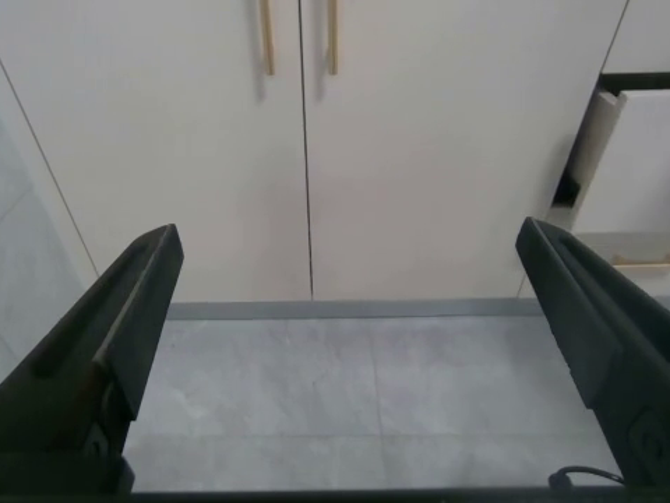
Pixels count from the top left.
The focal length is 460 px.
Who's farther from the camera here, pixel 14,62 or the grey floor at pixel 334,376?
The grey floor at pixel 334,376.

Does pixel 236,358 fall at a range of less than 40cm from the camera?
No.

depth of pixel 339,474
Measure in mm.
~786mm.

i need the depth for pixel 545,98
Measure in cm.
~65cm.

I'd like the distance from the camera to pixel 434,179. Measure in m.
~0.74m.

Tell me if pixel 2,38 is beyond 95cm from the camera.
No.

